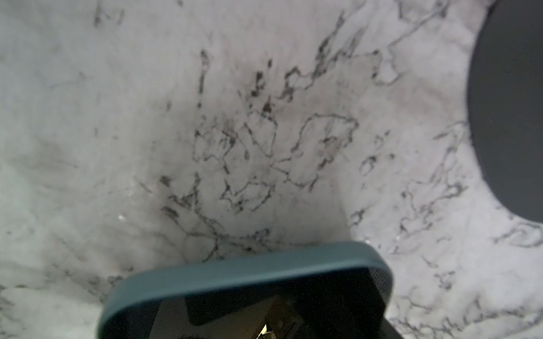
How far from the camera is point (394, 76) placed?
70 mm

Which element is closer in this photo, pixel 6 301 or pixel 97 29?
pixel 97 29

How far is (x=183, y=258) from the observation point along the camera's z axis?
0.087m

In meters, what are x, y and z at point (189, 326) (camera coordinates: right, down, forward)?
(-0.021, 0.038, 0.066)

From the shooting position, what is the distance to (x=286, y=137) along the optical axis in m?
0.074

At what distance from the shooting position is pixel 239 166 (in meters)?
0.076

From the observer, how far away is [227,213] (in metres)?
0.081

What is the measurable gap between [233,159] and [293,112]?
0.069 ft

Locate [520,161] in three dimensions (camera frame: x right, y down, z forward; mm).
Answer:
(71, -2, 81)

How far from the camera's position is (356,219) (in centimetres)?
8.5

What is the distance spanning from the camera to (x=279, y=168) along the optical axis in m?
0.077

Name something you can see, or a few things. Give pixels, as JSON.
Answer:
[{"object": "teal-cased phone", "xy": [241, 277]}]

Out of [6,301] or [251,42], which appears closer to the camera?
[251,42]

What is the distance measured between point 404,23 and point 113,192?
9.0 cm

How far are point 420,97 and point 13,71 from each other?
0.107 metres

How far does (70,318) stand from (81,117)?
7.4 cm

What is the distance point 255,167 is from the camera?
7.6 centimetres
